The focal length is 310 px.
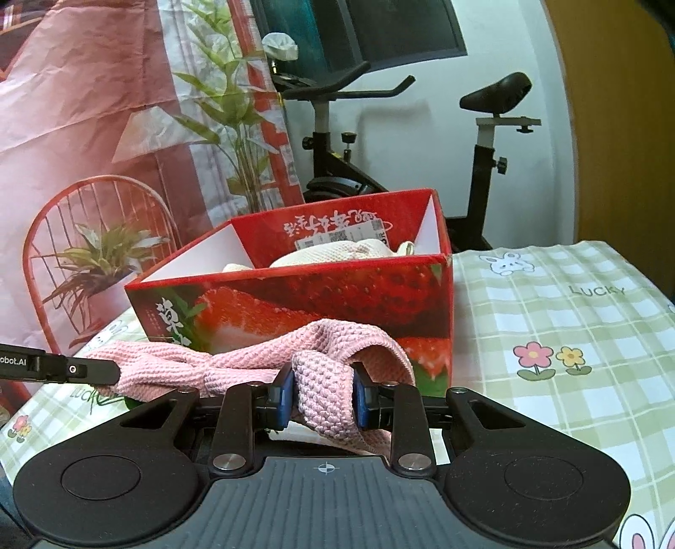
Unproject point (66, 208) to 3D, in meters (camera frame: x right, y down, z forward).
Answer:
(-0.552, -0.187, 0.492)

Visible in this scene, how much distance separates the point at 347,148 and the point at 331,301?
3.266ft

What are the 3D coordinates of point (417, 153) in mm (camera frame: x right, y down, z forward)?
(386, -579, 1154)

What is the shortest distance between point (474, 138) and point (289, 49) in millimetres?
991

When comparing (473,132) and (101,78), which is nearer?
(101,78)

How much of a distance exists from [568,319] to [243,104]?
3.246 ft

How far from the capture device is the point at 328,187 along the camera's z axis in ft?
3.686

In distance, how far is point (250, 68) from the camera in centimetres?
82.0

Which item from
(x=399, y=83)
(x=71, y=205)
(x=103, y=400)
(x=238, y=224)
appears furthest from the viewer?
(x=399, y=83)

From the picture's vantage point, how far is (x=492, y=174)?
102.2 centimetres

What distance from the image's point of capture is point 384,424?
0.093m

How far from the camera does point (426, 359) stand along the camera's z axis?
0.695ft

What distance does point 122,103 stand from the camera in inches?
21.26

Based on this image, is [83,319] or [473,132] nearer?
[83,319]

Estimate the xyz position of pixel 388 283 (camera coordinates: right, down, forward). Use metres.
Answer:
(0.041, -0.007, 0.192)

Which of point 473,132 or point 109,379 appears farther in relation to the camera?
point 473,132

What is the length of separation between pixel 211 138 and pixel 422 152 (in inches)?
32.11

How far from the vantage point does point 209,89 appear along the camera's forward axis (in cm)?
73.3

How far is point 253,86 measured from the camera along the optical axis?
33.44 inches

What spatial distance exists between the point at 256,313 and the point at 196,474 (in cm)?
18.9

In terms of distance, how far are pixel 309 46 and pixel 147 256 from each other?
1.417 meters

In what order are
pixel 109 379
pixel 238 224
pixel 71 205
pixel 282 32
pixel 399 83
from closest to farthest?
pixel 109 379
pixel 238 224
pixel 71 205
pixel 399 83
pixel 282 32

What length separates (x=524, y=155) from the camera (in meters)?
0.913
